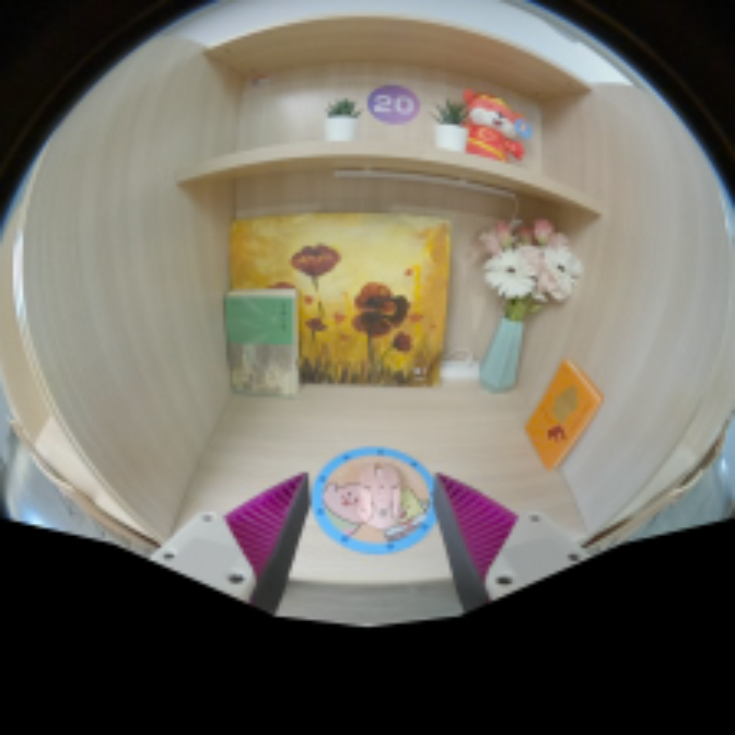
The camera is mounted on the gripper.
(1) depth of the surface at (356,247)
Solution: 22.5in.
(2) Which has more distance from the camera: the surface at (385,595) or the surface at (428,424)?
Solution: The surface at (385,595).
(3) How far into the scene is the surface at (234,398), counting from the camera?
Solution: 25.3in.
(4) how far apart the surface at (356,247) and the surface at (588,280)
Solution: 19.1in.
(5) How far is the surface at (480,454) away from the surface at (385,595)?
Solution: 32.1in.
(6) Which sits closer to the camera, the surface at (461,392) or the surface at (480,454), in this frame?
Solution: The surface at (480,454).
